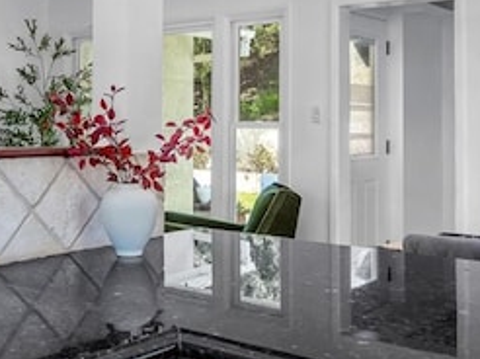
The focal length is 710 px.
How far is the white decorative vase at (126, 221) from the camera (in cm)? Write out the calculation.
Opposite edges: (129, 183), (129, 258)
Real size ≈ 17.1 cm
Size in the image = 258 − 183 = 75 px
Distance = focal length × real size / size in the image = 710 × 17.1 / 75 = 161.9 cm
